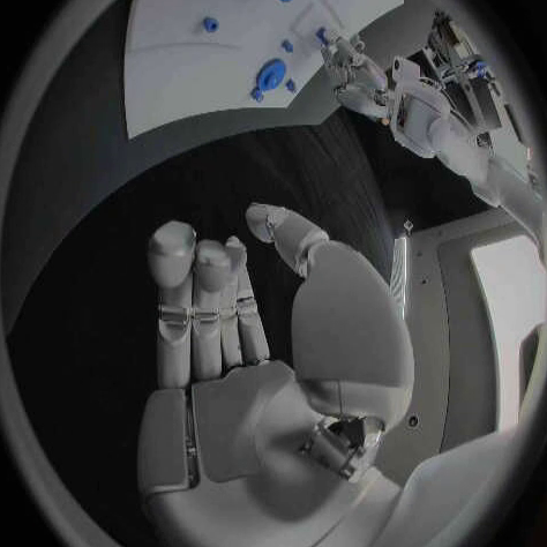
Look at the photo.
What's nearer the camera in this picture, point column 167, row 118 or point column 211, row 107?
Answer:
point column 167, row 118
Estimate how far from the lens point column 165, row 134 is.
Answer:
about 19.2 centimeters
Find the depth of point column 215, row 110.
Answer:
about 22.3 centimeters
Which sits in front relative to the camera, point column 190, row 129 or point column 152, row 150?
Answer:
point column 152, row 150
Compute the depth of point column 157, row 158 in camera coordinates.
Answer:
about 22.1 centimeters
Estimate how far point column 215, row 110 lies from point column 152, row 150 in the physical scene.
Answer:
about 13.1 centimeters
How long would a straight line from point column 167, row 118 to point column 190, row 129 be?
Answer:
about 7.5 centimeters
